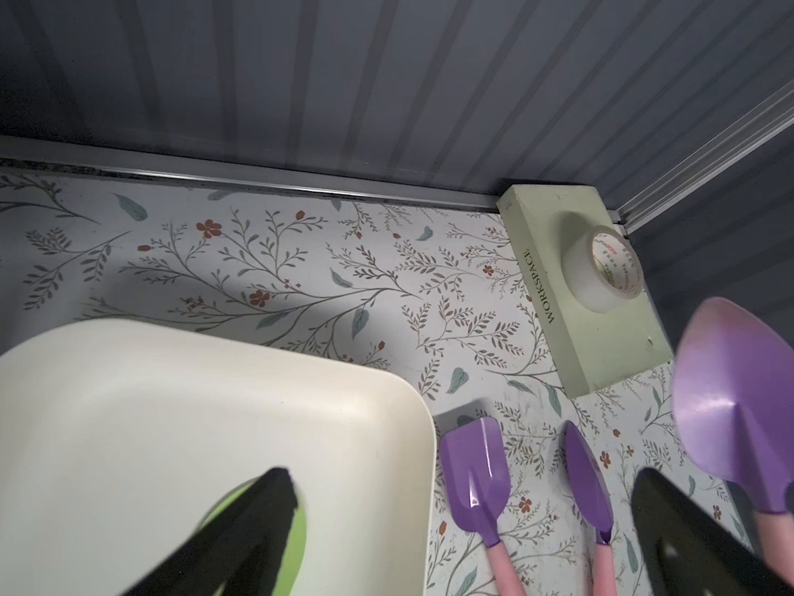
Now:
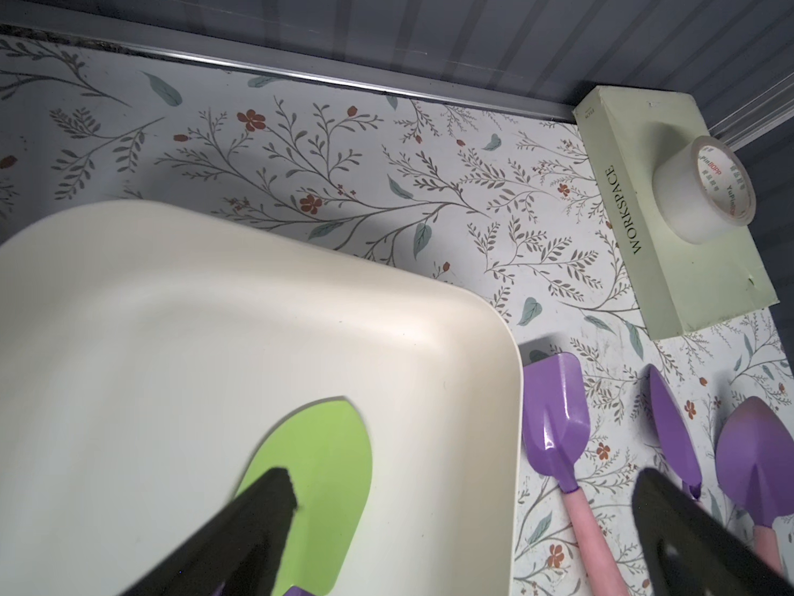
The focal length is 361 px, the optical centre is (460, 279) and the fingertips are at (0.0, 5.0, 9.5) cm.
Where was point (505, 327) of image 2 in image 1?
[422, 403]
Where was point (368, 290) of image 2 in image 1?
[304, 378]
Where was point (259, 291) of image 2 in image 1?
[208, 380]
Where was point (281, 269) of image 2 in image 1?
[229, 365]
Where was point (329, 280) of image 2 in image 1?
[270, 371]
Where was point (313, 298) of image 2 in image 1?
[256, 386]
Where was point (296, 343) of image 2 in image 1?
[240, 424]
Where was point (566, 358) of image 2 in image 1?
[488, 422]
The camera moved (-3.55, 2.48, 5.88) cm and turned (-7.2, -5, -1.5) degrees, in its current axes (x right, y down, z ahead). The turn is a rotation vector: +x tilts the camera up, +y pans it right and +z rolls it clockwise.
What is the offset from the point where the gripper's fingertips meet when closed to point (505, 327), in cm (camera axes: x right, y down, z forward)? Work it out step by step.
Same point in image 1: (422, 403)
Lens distortion: small
Corrected for the turn = (422, 403) rotated by (7.2, 5, 1.5) degrees = (452, 353)
Shift in x = 452 - 505 = -53 px
Pixels from centre = 452 - 460 = -8 px
Depth = (focal length × move right - pixels from centre × move ahead) / shift = (361 × (-3.55) - (-8) × 5.88) / (-53) = (-1281.55 - (-47.04)) / (-53) = -1234.51 / (-53) = 23.3 cm
Right of the camera ≈ 2.9 cm
Down from the camera ≈ 2.9 cm
From the fingertips = (right, down, depth) - fingertips = (2.9, 2.9, 23.3) - (0.0, 5.0, 9.5) = (2.9, -2.1, 13.8) cm
Would the fingertips close on that exact spot? no
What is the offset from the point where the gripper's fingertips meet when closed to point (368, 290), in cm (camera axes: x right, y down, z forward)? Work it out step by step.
Same point in image 1: (304, 378)
Lens distortion: small, but non-square pixels can throw off triangulation
Depth by eye ≈ 24.0 cm
Right of the camera = (x - centre x) × depth / focal length = (368 - 460) × 24.0 / 361 = -6.1 cm
Down from the camera = (y - centre y) × depth / focal length = (290 - 279) × 24.0 / 361 = 0.7 cm
From the fingertips = (right, down, depth) - fingertips = (-6.1, 0.7, 24.0) - (0.0, 5.0, 9.5) = (-6.1, -4.3, 14.5) cm
Would the fingertips close on that exact spot? no
